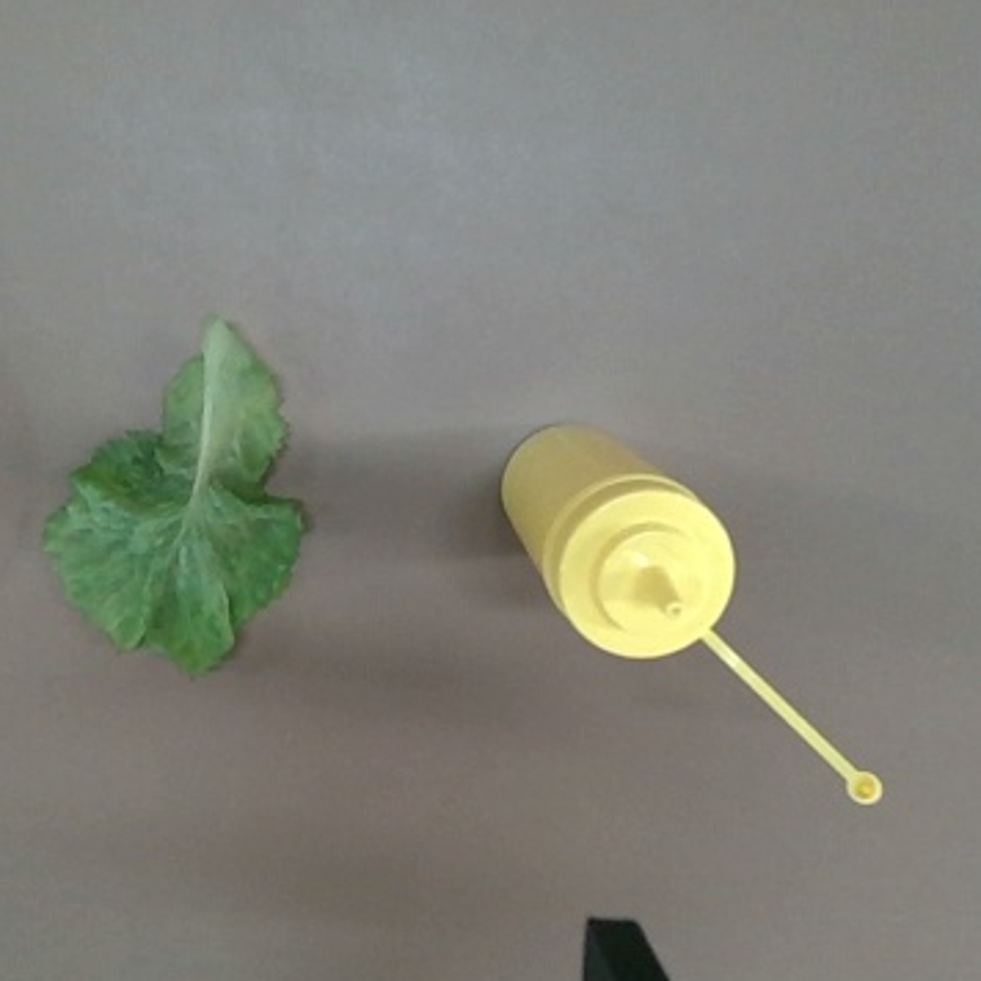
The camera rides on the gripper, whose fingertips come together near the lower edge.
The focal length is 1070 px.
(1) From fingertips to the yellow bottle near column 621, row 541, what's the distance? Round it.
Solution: Close to 0.23 m.
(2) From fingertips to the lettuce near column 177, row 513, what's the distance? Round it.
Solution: Close to 0.37 m.
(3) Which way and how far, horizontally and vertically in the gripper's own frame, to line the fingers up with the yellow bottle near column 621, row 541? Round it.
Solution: Move 0.10 m right and 0.04 m up.
